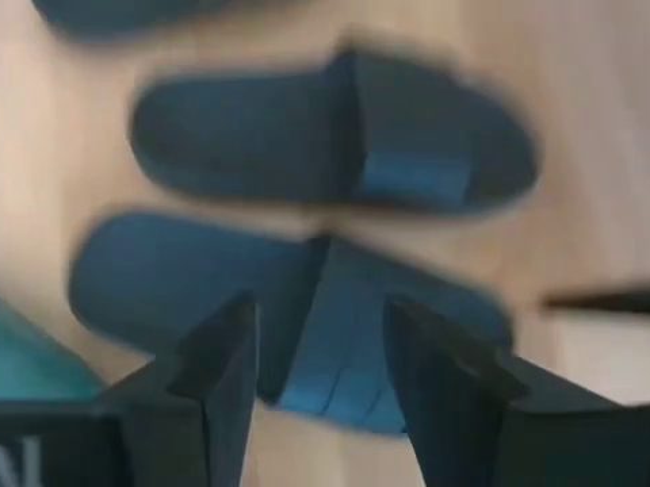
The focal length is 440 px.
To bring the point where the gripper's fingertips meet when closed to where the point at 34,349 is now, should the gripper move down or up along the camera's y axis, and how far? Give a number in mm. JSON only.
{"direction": "down", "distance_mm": 33}

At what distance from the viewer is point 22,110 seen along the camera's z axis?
0.255 m

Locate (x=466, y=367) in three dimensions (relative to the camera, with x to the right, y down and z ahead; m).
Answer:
(0.022, 0.019, 0.071)

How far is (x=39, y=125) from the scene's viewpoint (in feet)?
0.837

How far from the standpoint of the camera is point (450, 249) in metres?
0.279

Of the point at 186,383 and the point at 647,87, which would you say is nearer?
the point at 186,383

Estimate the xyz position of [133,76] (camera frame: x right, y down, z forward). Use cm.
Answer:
(-12.2, -10.7, 26.9)

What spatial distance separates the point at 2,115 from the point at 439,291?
0.916 ft

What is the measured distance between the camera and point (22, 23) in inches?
10.40

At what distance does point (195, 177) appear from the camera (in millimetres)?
249

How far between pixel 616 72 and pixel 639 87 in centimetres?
1.8

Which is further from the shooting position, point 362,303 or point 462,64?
point 462,64

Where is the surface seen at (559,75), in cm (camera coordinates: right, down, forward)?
(15.9, -11.5, 31.4)

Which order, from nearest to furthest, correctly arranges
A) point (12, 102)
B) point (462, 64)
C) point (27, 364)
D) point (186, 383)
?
point (186, 383) < point (27, 364) < point (12, 102) < point (462, 64)

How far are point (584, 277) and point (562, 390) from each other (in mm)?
258

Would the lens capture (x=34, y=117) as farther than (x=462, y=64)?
No

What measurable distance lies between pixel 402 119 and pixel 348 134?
0.030 metres

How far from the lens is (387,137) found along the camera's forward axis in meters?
0.236

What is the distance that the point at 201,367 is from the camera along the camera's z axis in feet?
0.215

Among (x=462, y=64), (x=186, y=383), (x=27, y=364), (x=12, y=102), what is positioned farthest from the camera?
(x=462, y=64)

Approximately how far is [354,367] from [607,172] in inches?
8.74

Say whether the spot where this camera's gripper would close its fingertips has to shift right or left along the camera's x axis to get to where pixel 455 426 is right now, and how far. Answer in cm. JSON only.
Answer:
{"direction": "right", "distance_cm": 2.1}

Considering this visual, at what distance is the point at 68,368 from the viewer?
8.01 inches

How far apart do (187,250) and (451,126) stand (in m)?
0.164

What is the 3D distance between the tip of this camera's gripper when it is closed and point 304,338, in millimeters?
102

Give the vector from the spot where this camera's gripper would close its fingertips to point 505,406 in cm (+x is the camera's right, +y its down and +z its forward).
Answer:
(2.4, 0.4, -4.9)

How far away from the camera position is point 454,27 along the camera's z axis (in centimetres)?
30.8
